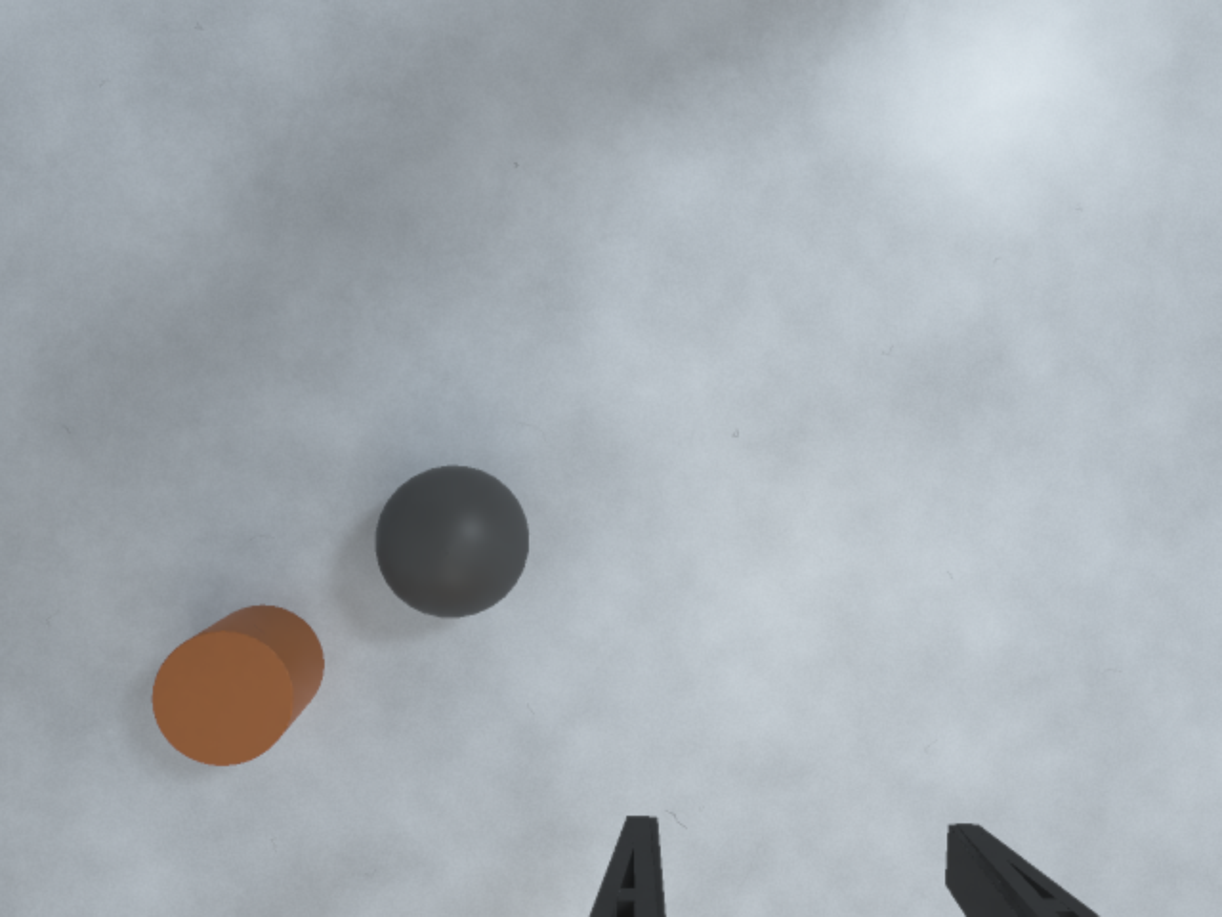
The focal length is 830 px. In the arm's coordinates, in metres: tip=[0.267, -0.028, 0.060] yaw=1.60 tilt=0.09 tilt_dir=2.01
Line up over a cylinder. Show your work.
Cylinder: pixel (237, 684)
Where the gripper would land: (692, 664)
Gap right in the picture ~ -0.129 m
Gap up in the picture ~ 0.005 m (measured parallel to the ground, though from here the point appears below the landing spot)
Picture right, in the arm's axes = (cos(yaw), sin(yaw)) = (cos(1.60), sin(1.60)) = (-0.029, 1.000)
Picture up, in the arm's axes = (-sin(yaw), cos(yaw)) = (-1.000, -0.029)
Move = gap right * picture right + gap up * picture up = -0.129 * (-0.029, 1.000) + 0.005 * (-1.000, -0.029) = (-0.001, -0.129) m
Target = tip + move = (0.267, -0.028) + (-0.001, -0.129) = (0.266, -0.157) m
Distance to move = sqrt((-0.001)**2 + (-0.129)**2) = 0.129 m
Lined up to begin with (within 0.02 m)? 0.129 >= 0.02, so no
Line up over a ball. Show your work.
Ball: pixel (451, 541)
Where the gripper would land: (692, 664)
Gap right in the picture ~ -0.072 m
Gap up in the picture ~ 0.045 m
Picture right, in the arm's axes = (cos(yaw), sin(yaw)) = (cos(1.60), sin(1.60)) = (-0.029, 1.000)
Picture up, in the arm's axes = (-sin(yaw), cos(yaw)) = (-1.000, -0.029)
Move = gap right * picture right + gap up * picture up = -0.072 * (-0.029, 1.000) + 0.045 * (-1.000, -0.029) = (-0.043, -0.073) m
Target = tip + move = (0.267, -0.028) + (-0.043, -0.073) = (0.224, -0.101) m
Distance to move = sqrt((-0.043)**2 + (-0.073)**2) = 0.085 m
Lined up to begin with (within 0.02 m)? 0.085 >= 0.02, so no
